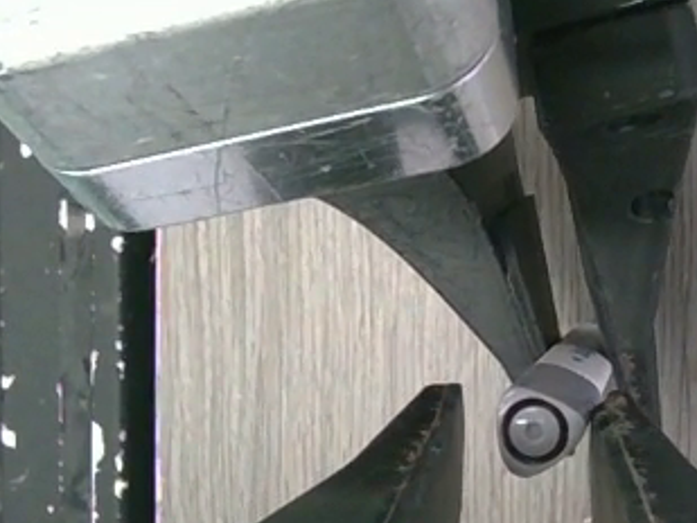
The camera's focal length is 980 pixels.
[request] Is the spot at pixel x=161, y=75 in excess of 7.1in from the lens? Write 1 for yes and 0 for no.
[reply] 0
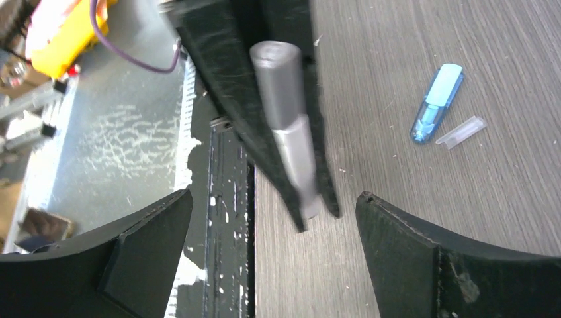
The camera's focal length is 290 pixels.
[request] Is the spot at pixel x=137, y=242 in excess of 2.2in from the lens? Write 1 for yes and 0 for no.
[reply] 1
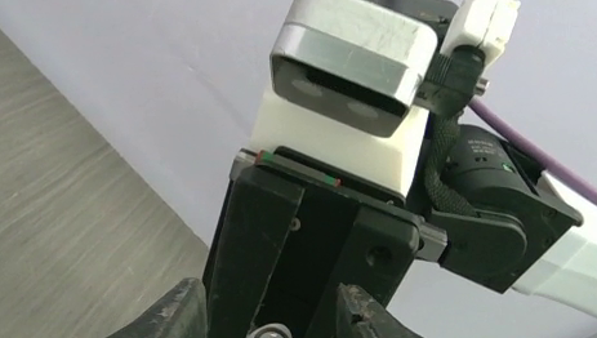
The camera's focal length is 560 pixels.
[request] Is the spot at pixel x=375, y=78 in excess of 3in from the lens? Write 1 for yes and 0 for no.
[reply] 1
